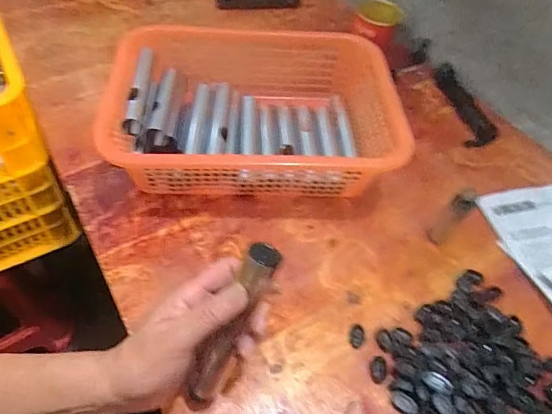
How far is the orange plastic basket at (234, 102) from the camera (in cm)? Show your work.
Endpoints: (93, 126), (414, 136)
True size: about 40.9 cm
Size in the image = sqrt((414 - 93)^2 + (136 - 126)^2) = 321 px
Focal length: about 420 px
Distance = focal length * true size / size in the image = 420 * 40.9 / 321 = 53.5 cm
